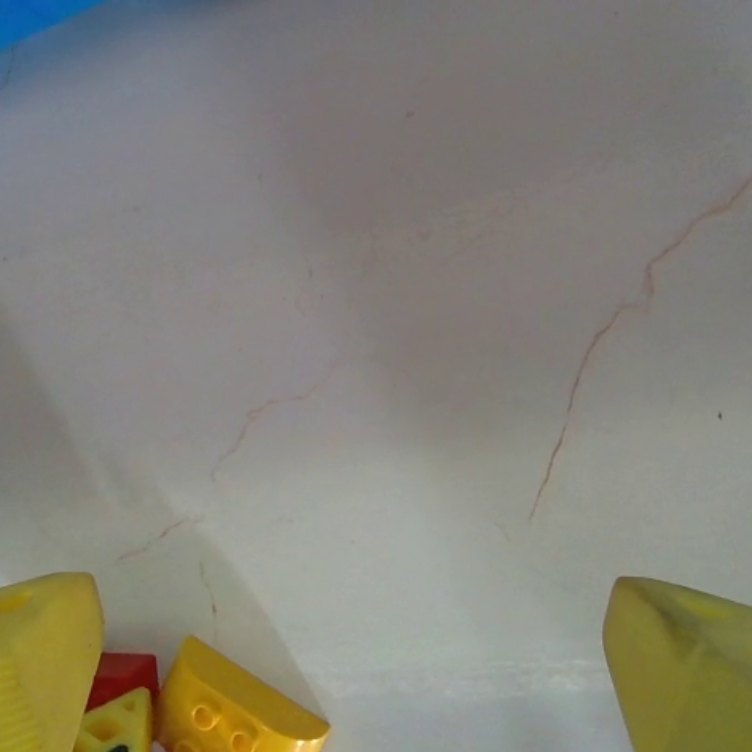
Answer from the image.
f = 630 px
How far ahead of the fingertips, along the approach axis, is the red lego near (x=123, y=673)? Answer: 8.9 centimeters
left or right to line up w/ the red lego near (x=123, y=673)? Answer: Left
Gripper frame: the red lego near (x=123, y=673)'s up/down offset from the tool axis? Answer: 12.9 centimeters down
